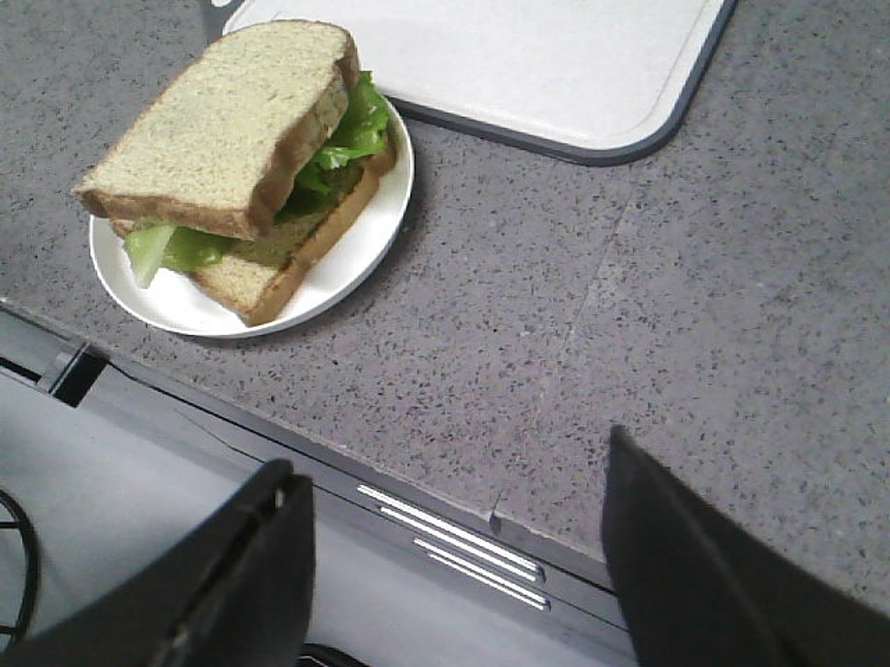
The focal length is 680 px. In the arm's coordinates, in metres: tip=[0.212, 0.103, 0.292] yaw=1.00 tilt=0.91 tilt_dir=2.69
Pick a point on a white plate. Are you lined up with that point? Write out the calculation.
White plate: at (174, 306)
Going straight down, the gripper lands at: (533, 635)
Gap right in the picture: about -0.177 m
Gap up in the picture: about 0.163 m
Picture right, in the arm's axes = (cos(yaw), sin(yaw)) = (cos(1.00), sin(1.00)) = (0.540, 0.841)
Picture up, in the arm's axes = (-sin(yaw), cos(yaw)) = (-0.841, 0.540)
Move = gap right * picture right + gap up * picture up = -0.177 * (0.540, 0.841) + 0.163 * (-0.841, 0.540) = (-0.233, -0.061) m
Target = tip + move = (0.212, 0.103) + (-0.233, -0.061) = (-0.021, 0.042) m
Length of the move = sqrt((-0.233)^2 + (-0.061)^2) = 0.241 m
Lined up (within 0.02 m)? 0.241 >= 0.02, so no
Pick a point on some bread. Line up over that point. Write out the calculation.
Bread: at (227, 186)
Going straight down, the gripper lands at: (533, 635)
Gap right in the picture: about -0.118 m
Gap up in the picture: about 0.178 m
Picture right, in the arm's axes = (cos(yaw), sin(yaw)) = (cos(1.00), sin(1.00)) = (0.540, 0.841)
Picture up, in the arm's axes = (-sin(yaw), cos(yaw)) = (-0.841, 0.540)
Move = gap right * picture right + gap up * picture up = -0.118 * (0.540, 0.841) + 0.178 * (-0.841, 0.540) = (-0.213, -0.003) m
Target = tip + move = (0.212, 0.103) + (-0.213, -0.003) = (-0.001, 0.100) m
Length of the move = sqrt((-0.213)^2 + (-0.003)^2) = 0.213 m
Lined up before moving (within 0.02 m)? 0.213 >= 0.02, so no
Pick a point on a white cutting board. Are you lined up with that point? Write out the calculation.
White cutting board: at (579, 79)
Going straight down, the gripper lands at: (533, 635)
Gap right in the picture: about 0.050 m
Gap up in the picture: about 0.290 m
Picture right, in the arm's axes = (cos(yaw), sin(yaw)) = (cos(1.00), sin(1.00)) = (0.540, 0.841)
Picture up, in the arm's axes = (-sin(yaw), cos(yaw)) = (-0.841, 0.540)
Move = gap right * picture right + gap up * picture up = 0.050 * (0.540, 0.841) + 0.290 * (-0.841, 0.540) = (-0.217, 0.199) m
Target = tip + move = (0.212, 0.103) + (-0.217, 0.199) = (-0.005, 0.302) m
Length of the move = sqrt((-0.217)^2 + 0.199^2) = 0.294 m
Lined up (within 0.02 m)? 0.294 >= 0.02, so no
